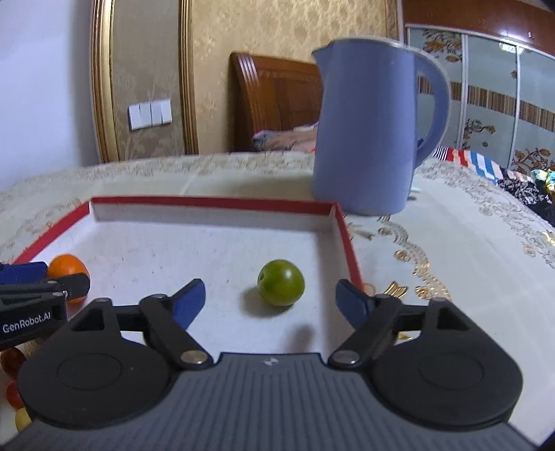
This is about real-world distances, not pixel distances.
As the crow flies, pixel column 324, row 308 to pixel column 386, row 60 is 281mm.
The camera is separated from pixel column 275, row 101 by 1178mm.
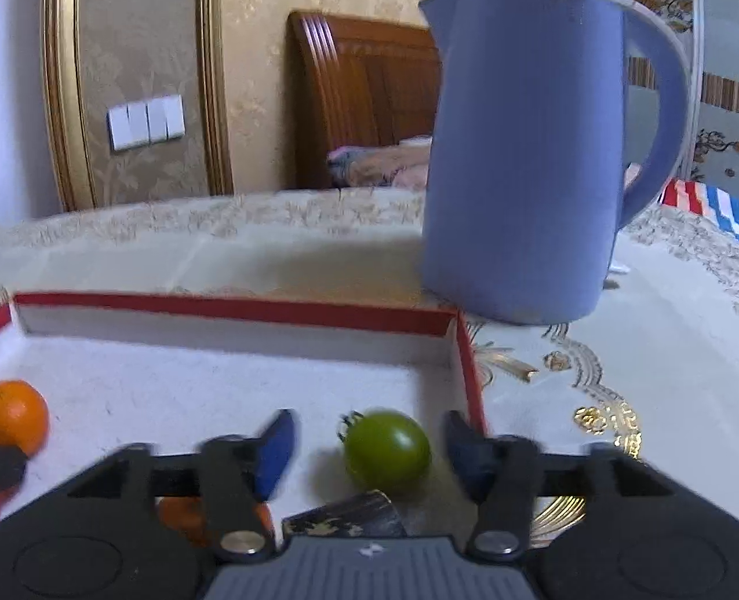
As the crow flies, pixel column 682, row 390 to pixel column 397, row 171 is 829mm.
The camera is separated from pixel column 553, row 123 by 225mm.
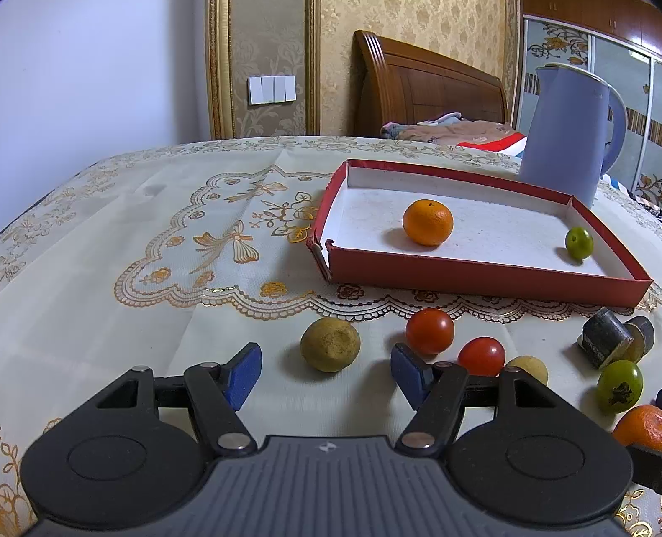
As the crow flies, pixel column 116, row 358 to pixel column 446, row 183 is 362mm.
The camera is separated from pixel column 551, row 166 by 376mm.
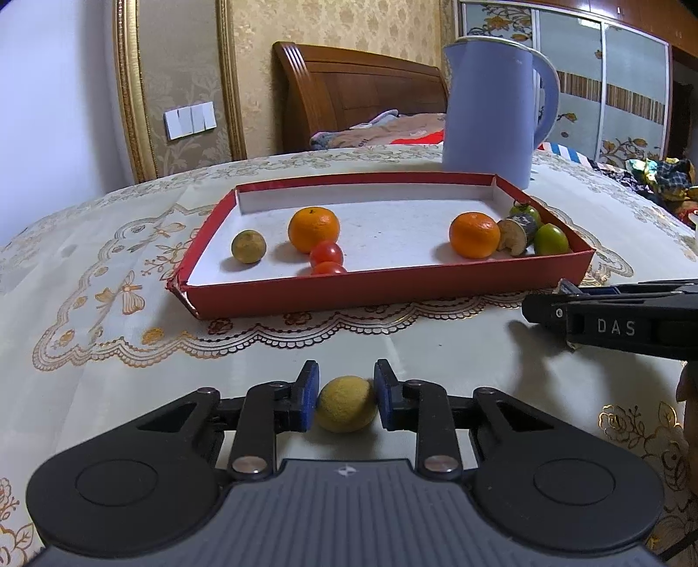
As the crow flies, pixel column 258, row 305 to pixel column 90, row 298 is 185mm.
The camera is separated from pixel column 90, row 298 by 236mm.
